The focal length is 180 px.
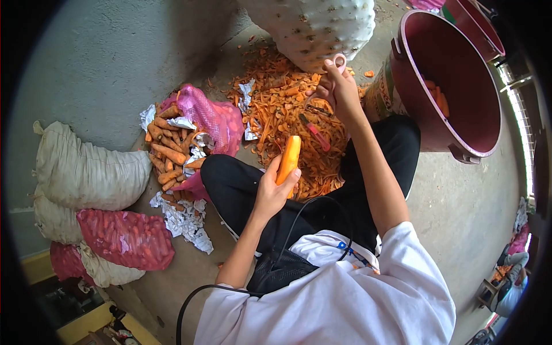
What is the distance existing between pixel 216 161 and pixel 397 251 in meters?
0.450

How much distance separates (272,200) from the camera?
31.7 cm

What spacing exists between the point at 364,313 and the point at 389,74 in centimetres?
54.7

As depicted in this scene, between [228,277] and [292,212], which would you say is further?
[292,212]

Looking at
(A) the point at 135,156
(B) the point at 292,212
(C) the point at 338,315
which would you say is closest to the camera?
(C) the point at 338,315

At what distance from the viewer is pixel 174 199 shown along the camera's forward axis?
91.3 cm

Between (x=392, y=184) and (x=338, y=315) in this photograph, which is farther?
(x=392, y=184)

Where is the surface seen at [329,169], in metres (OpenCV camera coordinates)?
(0.217, -0.013, 0.715)

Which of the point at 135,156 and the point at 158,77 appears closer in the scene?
the point at 158,77

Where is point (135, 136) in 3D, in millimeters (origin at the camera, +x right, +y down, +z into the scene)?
(-1046, -272, 970)

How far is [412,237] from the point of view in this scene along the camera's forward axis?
21.4cm

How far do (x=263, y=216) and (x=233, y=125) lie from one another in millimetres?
496

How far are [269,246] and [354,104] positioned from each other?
1.186ft

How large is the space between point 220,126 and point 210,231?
60.3 cm

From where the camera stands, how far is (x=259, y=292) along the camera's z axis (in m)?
0.311

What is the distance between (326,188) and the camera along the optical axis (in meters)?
0.757

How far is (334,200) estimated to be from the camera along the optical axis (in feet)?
1.260

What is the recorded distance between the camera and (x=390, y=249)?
22.9 cm

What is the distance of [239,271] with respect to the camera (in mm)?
322

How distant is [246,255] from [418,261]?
318mm

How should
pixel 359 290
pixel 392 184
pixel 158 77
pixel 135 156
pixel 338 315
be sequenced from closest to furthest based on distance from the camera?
pixel 338 315 → pixel 359 290 → pixel 392 184 → pixel 158 77 → pixel 135 156

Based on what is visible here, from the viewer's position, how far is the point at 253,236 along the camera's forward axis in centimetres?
32.6

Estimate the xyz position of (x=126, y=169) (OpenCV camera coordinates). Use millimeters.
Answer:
(-862, -21, 736)
